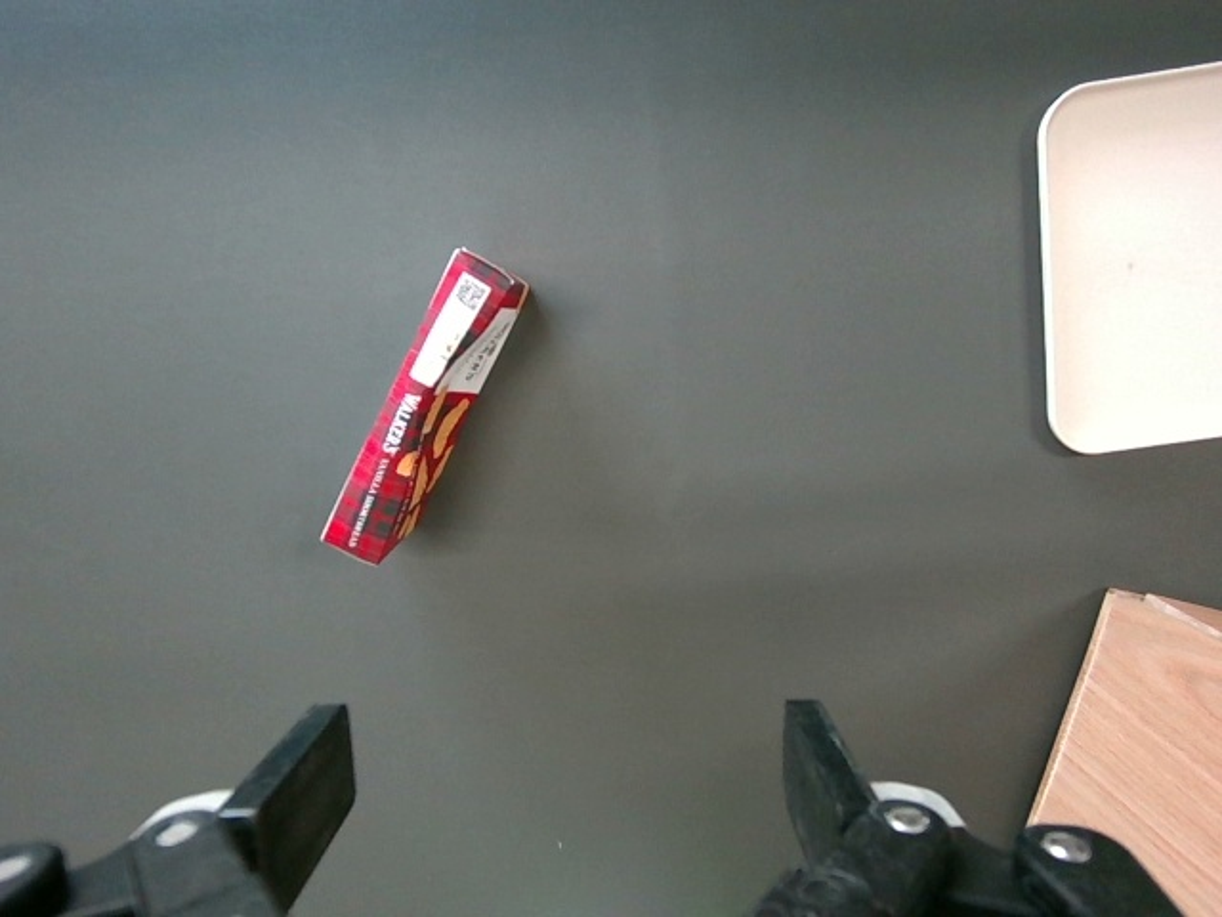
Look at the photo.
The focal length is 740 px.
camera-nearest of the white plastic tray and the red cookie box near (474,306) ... The red cookie box
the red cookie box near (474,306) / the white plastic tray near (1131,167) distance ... 18.9 inches
